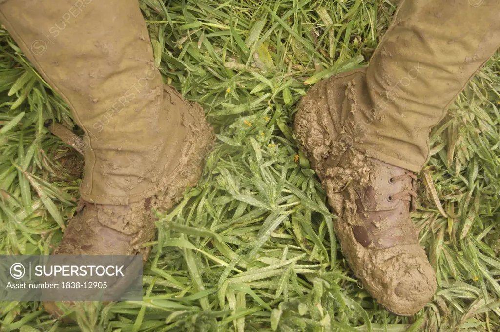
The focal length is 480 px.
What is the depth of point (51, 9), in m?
0.454
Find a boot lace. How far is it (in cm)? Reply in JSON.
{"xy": [406, 191], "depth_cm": 58.0}
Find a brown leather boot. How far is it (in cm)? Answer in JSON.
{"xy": [365, 202], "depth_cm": 57.2}
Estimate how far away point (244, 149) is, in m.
0.614
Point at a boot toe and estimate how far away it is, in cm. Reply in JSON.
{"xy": [406, 284], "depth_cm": 55.3}
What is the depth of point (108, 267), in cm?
54.4
